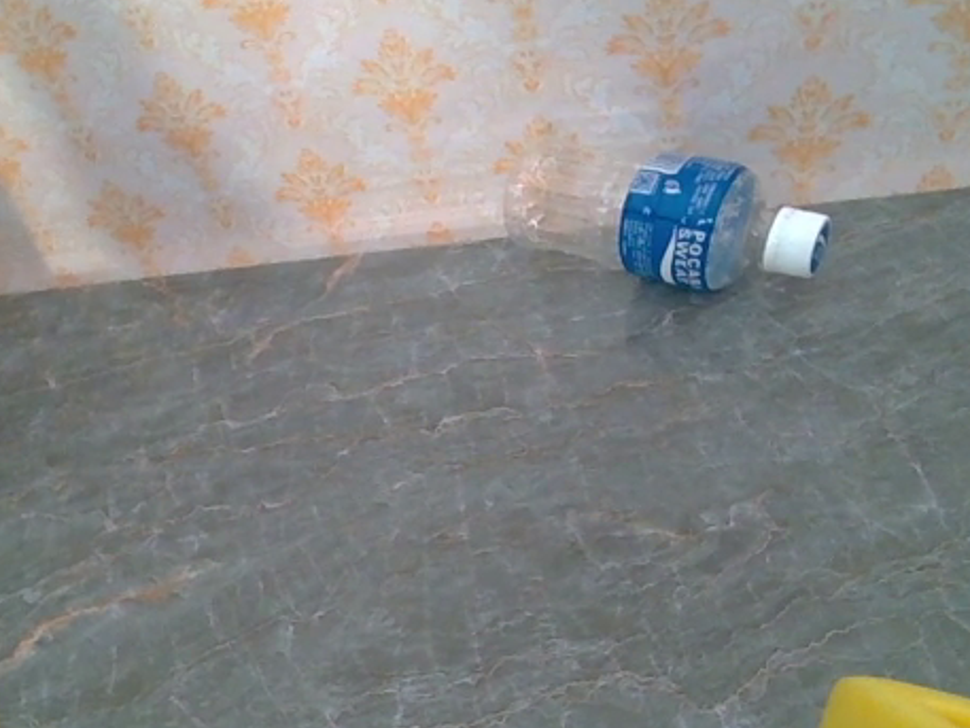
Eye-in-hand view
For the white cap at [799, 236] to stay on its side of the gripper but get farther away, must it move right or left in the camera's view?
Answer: Right
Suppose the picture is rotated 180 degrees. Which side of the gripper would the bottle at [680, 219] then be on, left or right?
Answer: Left
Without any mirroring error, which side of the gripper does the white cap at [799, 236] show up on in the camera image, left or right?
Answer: Right
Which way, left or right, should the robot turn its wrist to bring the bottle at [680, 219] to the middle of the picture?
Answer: Right
